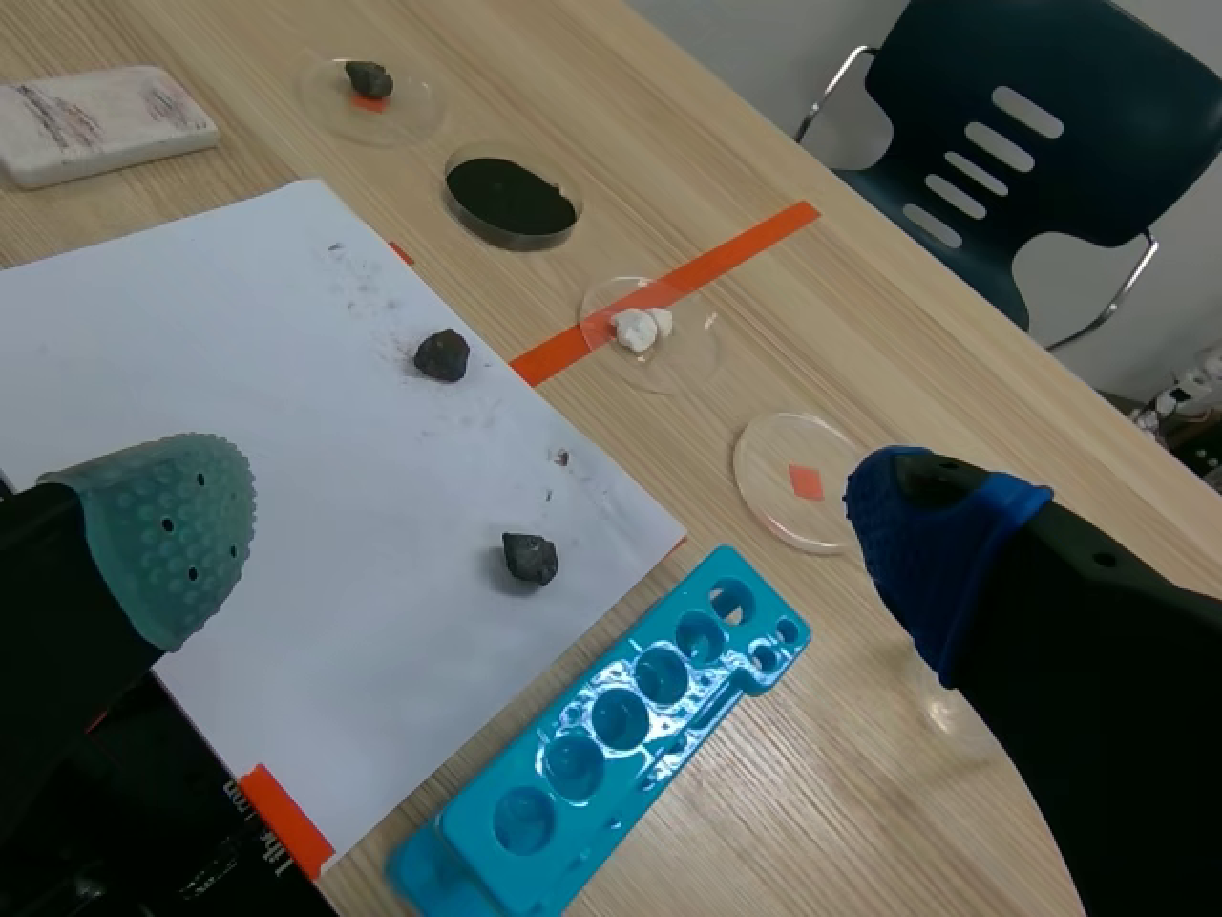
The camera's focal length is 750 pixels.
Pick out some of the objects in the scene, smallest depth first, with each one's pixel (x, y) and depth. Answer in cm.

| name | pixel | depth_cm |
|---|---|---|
| black rock | [531, 558] | 33.1 |
| white paper sheet | [432, 535] | 33.9 |
| black rock | [443, 356] | 37.8 |
| clear petri dish | [793, 470] | 43.3 |
| white rock | [636, 329] | 43.7 |
| clear petri dish | [678, 363] | 45.0 |
| clear petri dish | [510, 197] | 47.8 |
| black rock | [369, 79] | 47.8 |
| clear petri dish | [417, 106] | 50.0 |
| dark green chair | [1014, 123] | 106.8 |

